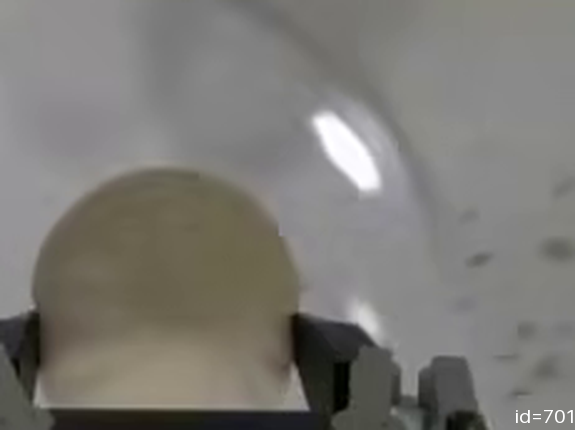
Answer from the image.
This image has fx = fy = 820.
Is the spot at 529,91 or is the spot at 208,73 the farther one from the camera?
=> spot at 529,91
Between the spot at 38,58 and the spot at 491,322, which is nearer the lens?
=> spot at 38,58
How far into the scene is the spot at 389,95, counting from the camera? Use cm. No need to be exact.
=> 39
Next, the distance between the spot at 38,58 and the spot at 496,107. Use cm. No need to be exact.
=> 22
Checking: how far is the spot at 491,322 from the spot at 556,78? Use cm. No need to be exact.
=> 12
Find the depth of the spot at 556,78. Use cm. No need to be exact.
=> 42
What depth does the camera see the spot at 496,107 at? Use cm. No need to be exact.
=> 41
